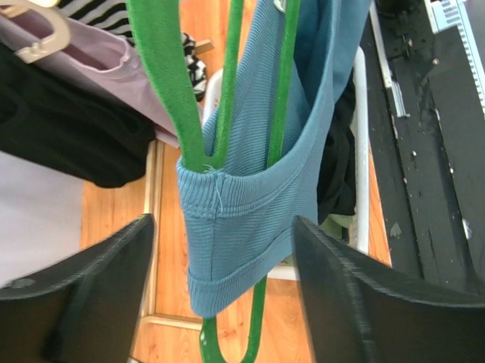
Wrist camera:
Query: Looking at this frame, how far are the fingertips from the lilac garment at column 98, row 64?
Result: 351 mm
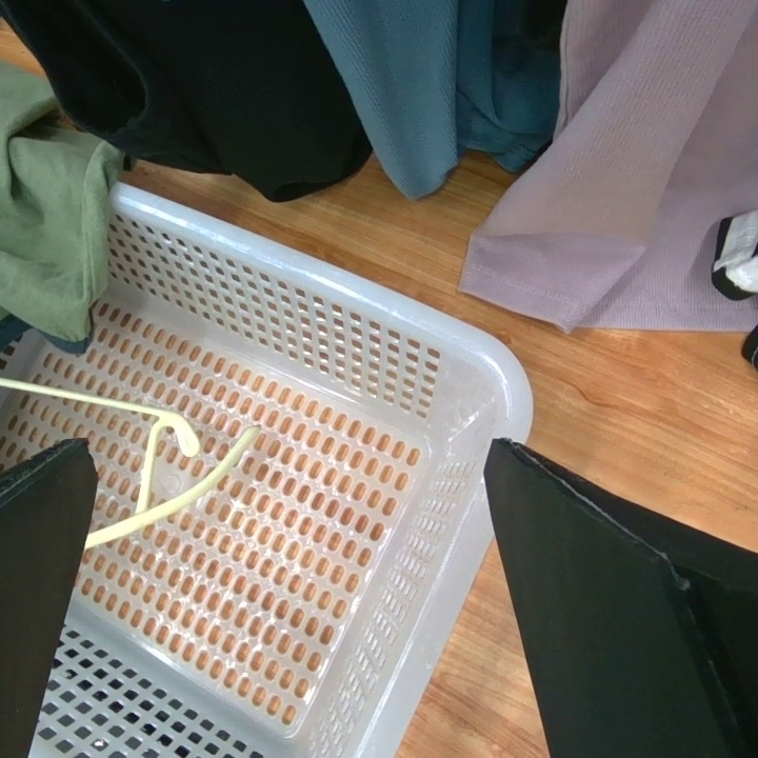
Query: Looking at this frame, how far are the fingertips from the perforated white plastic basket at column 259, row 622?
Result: 274 mm
